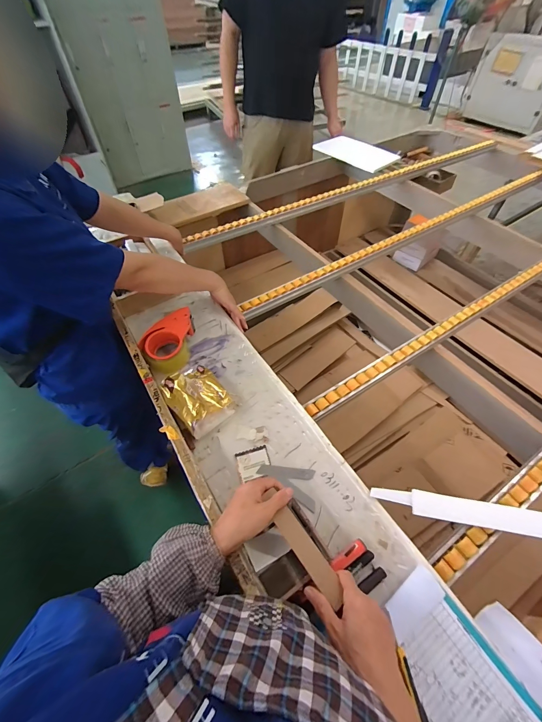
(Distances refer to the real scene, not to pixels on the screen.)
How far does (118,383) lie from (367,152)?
5.199ft

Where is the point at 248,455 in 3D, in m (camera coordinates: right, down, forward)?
(-0.042, 0.181, 0.570)

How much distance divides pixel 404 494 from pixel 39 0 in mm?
2905

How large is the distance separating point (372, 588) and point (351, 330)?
4.073 feet

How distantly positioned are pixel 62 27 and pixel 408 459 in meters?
2.916

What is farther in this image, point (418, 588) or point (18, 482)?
point (18, 482)

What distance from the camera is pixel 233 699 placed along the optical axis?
0.204 metres

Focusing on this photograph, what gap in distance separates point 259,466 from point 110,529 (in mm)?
1332

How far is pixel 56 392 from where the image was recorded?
68.9cm

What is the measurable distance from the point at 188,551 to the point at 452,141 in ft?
7.103

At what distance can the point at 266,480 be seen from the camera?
0.465 meters

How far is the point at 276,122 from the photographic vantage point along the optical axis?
59.85 inches

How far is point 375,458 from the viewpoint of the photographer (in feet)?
3.672

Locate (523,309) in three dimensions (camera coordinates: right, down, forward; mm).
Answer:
(1454, -299, 1712)

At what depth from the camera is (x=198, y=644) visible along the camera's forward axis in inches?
9.09

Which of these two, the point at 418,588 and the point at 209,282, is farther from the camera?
the point at 209,282

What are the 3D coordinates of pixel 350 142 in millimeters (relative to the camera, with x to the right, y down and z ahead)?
(417, -1148, 1558)

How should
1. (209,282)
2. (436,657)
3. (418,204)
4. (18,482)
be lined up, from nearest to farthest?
(436,657) < (209,282) < (418,204) < (18,482)

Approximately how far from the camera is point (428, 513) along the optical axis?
1.630ft

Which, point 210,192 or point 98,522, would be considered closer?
point 210,192

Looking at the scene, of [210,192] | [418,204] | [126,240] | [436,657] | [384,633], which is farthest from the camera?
[418,204]

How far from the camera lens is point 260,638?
0.257 metres

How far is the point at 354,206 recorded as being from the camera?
1.821 m
